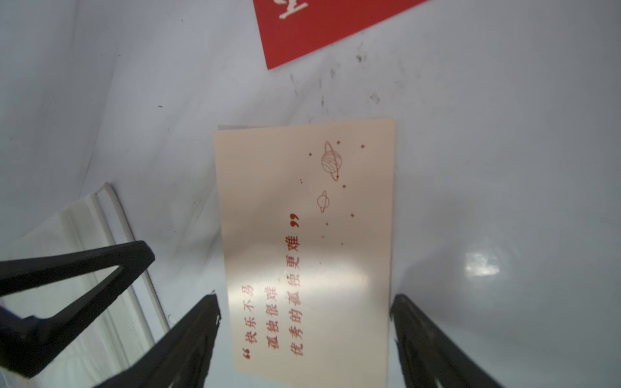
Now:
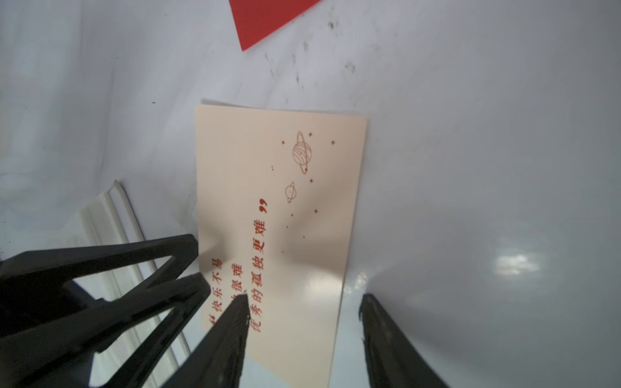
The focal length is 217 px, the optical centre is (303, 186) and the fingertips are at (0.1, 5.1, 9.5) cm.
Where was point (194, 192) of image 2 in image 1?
[207, 205]
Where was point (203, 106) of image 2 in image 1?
[222, 132]
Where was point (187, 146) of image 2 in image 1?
[196, 154]
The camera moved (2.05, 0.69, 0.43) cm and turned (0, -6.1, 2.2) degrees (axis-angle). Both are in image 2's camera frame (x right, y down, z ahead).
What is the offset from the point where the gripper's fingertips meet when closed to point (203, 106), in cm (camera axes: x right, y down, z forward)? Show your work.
Same point in image 1: (222, 132)
Lens distortion: small
Corrected for the turn = (222, 132) rotated by (0, 6.1, -2.2) degrees = (245, 136)
Parallax in x = 245 − 203 = 42 px
Pixels from centre = 245 − 303 = -58 px
Depth = (focal length × move right − pixels from centre × move ahead) / parallax = (217 × 2.05 − (-58) × 0.43) / 42 = (444.85 − (-24.94)) / 42 = 469.79 / 42 = 11.2 cm
Right of the camera ≈ -5.1 cm
Down from the camera ≈ -3.8 cm
From the fingertips = (right, down, depth) − fingertips = (-5.1, -3.8, 11.2) − (0.1, 5.1, 9.5) = (-5.2, -8.9, 1.7) cm
Would closing now pinch that exact spot? no
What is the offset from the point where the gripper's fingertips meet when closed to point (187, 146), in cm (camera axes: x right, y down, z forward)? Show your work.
Same point in image 1: (196, 154)
Lens distortion: small
Corrected for the turn = (196, 154) rotated by (0, 6.1, -2.2) degrees = (222, 159)
Parallax in x = 222 − 187 = 35 px
Pixels from centre = 222 − 303 = -81 px
Depth = (focal length × move right − pixels from centre × move ahead) / parallax = (217 × 2.05 − (-81) × 0.43) / 35 = (444.85 − (-34.83)) / 35 = 479.68 / 35 = 13.7 cm
Right of the camera ≈ -7.3 cm
Down from the camera ≈ -2.3 cm
From the fingertips = (right, down, depth) − fingertips = (-7.3, -2.3, 13.7) − (0.1, 5.1, 9.5) = (-7.4, -7.4, 4.2) cm
Would closing now pinch that exact spot? no
